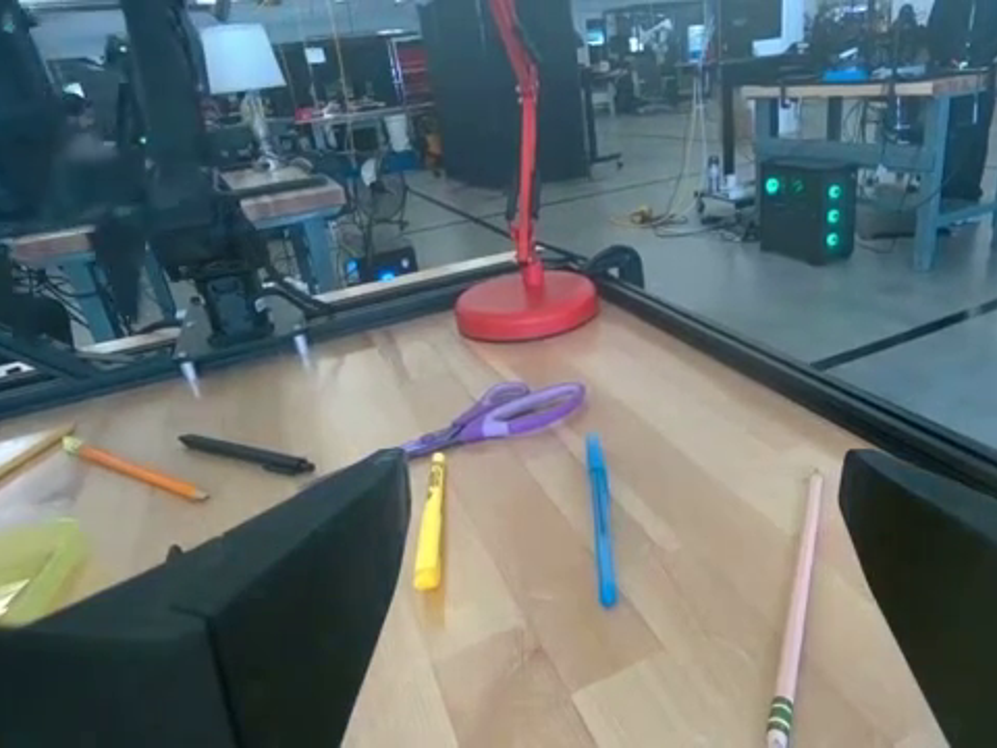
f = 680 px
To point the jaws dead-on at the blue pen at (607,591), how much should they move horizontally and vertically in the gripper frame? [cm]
right 0.4; down 15.7

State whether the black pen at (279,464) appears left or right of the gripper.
left

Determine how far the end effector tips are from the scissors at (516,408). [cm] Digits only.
40.1

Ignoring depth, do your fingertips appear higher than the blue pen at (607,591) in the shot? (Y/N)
Y.

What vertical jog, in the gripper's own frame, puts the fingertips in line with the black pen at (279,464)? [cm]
down 17.0

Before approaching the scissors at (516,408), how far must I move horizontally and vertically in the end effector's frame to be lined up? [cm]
left 5.6; down 14.5

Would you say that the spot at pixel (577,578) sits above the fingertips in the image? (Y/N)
N.

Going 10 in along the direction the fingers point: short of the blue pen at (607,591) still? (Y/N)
N.

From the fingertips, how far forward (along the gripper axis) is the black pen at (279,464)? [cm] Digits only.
32.7

